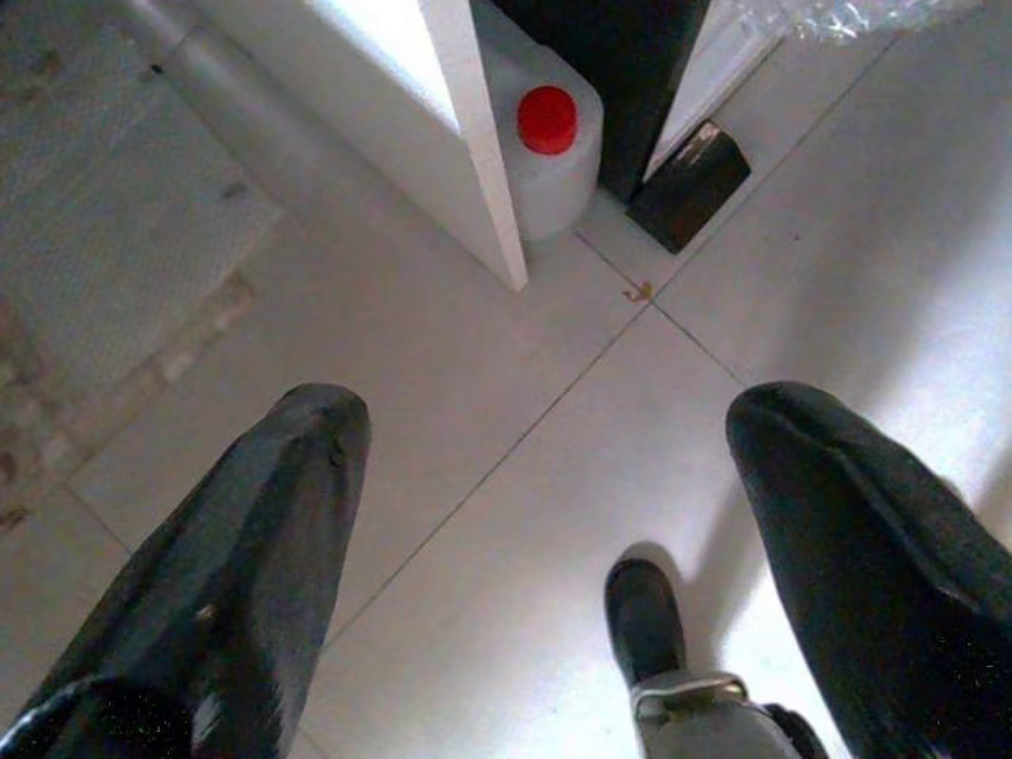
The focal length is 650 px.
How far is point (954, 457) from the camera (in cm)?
62.7
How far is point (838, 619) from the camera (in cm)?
7.4
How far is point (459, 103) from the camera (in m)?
0.257
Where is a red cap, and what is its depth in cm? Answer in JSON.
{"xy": [546, 114], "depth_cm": 45.7}
